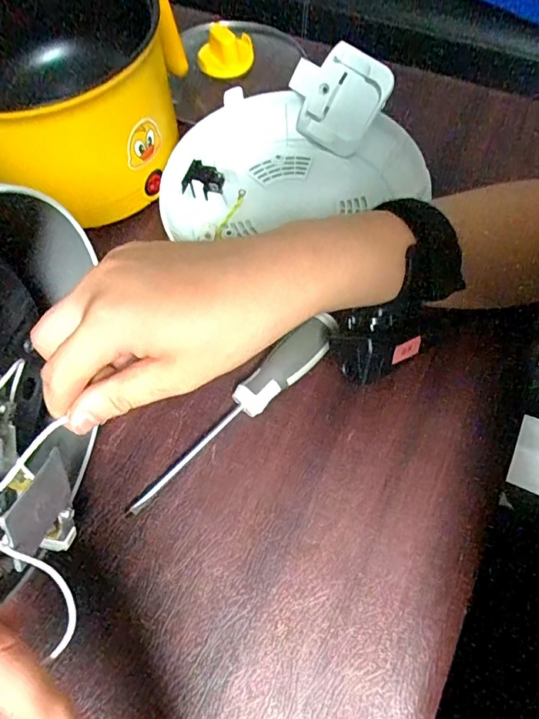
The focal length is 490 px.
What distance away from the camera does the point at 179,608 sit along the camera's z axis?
28.7 centimetres

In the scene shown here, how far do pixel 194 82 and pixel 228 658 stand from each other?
507 millimetres

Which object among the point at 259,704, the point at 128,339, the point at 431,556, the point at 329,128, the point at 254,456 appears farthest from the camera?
the point at 329,128

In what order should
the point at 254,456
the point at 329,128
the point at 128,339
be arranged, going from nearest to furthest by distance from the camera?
1. the point at 128,339
2. the point at 254,456
3. the point at 329,128

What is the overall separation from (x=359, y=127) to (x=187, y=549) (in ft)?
1.195

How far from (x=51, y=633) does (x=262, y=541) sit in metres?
0.134

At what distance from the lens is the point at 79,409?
8.79 inches

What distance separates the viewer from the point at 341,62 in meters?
0.413

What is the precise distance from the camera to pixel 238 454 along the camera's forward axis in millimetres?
326

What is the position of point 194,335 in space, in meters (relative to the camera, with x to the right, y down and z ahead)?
(-0.032, -0.010, 0.210)

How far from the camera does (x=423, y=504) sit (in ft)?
1.004

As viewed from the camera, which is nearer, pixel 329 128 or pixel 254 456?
pixel 254 456

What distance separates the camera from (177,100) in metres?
0.510

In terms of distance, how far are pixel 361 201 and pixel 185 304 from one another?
0.258 meters

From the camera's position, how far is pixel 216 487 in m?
0.317

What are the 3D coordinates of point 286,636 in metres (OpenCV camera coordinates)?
(0.010, 0.158, 0.279)

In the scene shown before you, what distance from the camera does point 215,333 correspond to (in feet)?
0.696

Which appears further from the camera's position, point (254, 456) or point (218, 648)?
point (254, 456)

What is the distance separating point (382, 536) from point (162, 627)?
0.462 feet

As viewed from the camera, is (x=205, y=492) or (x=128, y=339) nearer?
(x=128, y=339)

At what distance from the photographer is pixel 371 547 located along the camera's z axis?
0.975 ft

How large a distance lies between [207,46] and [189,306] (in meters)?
0.404

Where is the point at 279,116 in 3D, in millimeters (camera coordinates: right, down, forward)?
(9, -214, 430)
